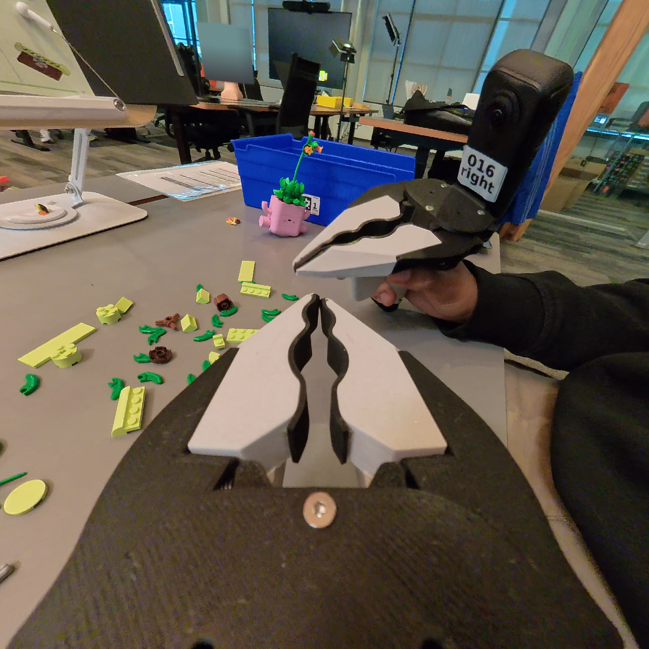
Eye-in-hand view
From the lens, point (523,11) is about 181.8 inches away.
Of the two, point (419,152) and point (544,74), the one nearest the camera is point (544,74).
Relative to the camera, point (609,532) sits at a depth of 6.1 inches.
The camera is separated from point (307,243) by 16.6 inches.
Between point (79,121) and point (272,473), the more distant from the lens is point (79,121).
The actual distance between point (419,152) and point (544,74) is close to 65.6 inches.
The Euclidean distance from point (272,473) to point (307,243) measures 15.3 inches.
